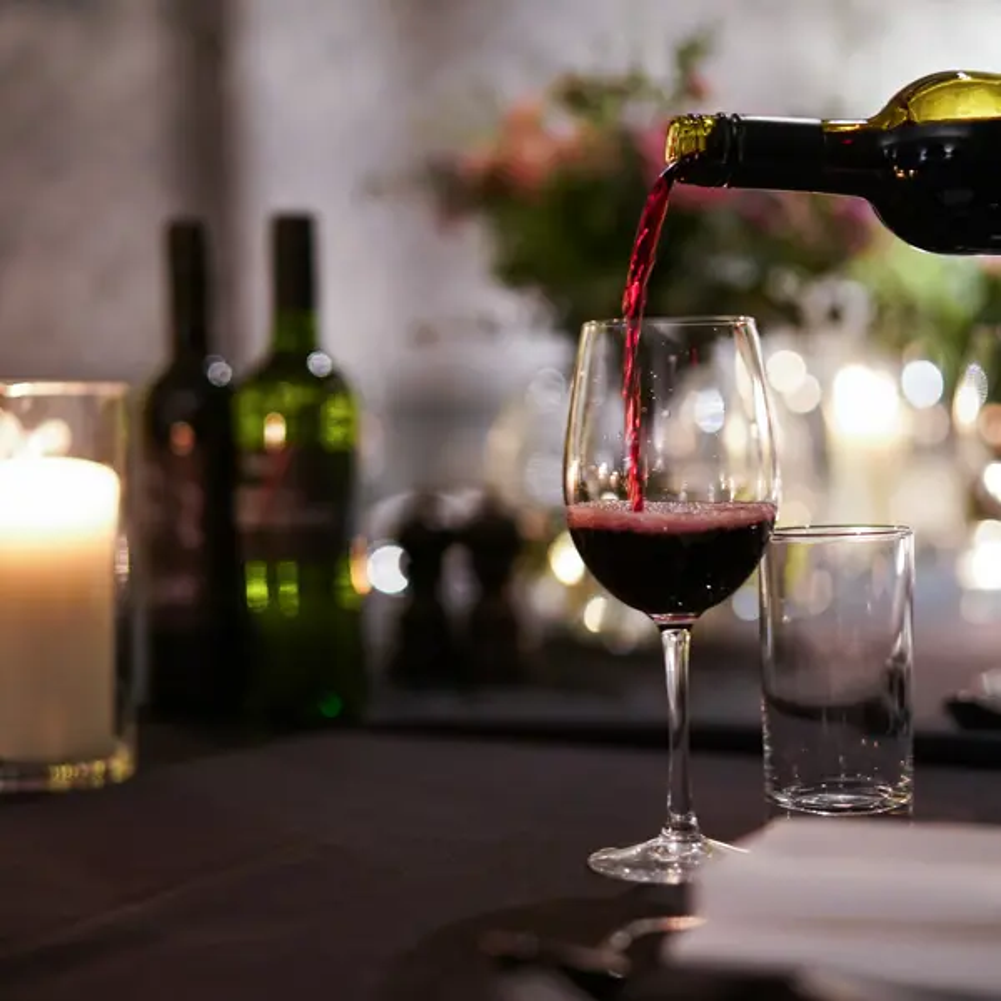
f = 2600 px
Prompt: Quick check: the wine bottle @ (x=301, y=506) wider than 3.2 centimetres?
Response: yes

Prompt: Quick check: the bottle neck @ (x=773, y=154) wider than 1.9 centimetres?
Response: yes

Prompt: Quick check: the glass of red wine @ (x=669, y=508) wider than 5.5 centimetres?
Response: yes

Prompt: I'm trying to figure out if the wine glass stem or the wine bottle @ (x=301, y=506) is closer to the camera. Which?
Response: wine glass stem

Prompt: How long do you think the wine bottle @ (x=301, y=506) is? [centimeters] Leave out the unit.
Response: 29.0

